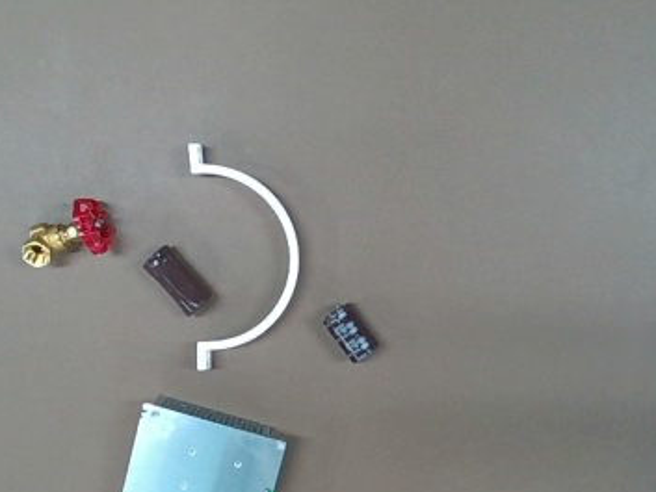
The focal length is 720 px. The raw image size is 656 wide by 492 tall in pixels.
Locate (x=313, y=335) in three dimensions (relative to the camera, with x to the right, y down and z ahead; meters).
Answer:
(-0.014, 0.081, 0.645)

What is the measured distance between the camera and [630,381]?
0.652 metres

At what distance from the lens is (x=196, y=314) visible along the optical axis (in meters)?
0.643

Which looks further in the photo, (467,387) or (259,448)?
(467,387)

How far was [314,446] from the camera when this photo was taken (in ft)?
2.125

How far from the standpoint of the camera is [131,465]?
60.8 centimetres

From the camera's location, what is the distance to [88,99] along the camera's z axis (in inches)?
25.02

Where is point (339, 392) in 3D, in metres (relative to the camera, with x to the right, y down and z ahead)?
(0.010, 0.133, 0.647)

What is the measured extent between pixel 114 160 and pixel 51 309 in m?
0.148

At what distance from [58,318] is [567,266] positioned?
45.8cm

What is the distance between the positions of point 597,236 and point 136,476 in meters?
0.454

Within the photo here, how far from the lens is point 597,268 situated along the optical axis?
649mm

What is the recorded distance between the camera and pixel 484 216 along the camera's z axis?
0.646m

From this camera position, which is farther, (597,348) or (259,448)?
(597,348)

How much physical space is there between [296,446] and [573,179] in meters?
0.338

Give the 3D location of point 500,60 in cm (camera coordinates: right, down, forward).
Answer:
(14.4, -15.5, 64.2)

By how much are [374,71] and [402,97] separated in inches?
1.28

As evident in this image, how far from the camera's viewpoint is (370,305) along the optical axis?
64.6cm

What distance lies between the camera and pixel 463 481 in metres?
0.651

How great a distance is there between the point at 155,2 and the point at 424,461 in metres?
0.471
